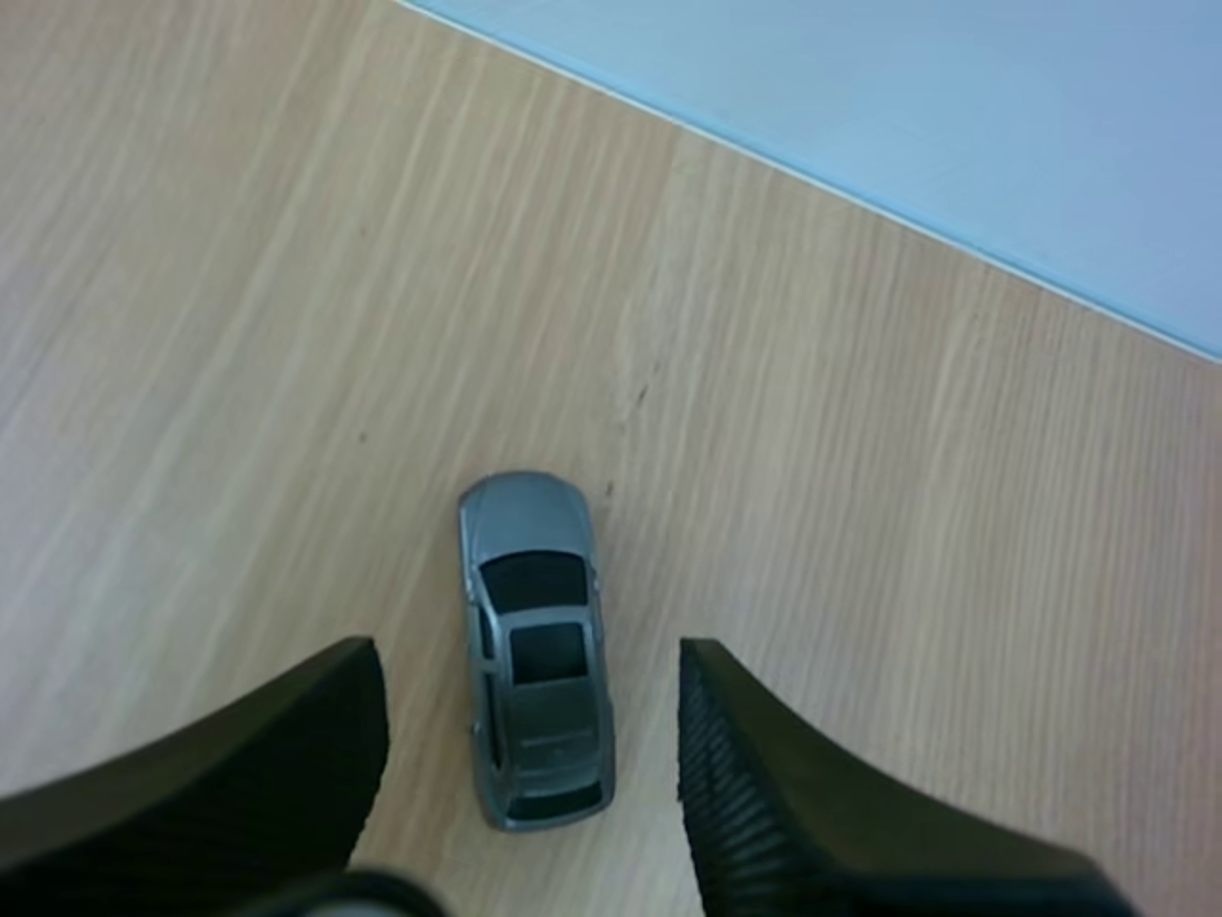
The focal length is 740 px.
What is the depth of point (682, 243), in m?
0.18
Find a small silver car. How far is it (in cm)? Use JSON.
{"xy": [537, 660], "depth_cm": 13.2}
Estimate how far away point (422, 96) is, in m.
0.17
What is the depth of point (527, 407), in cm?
16.1
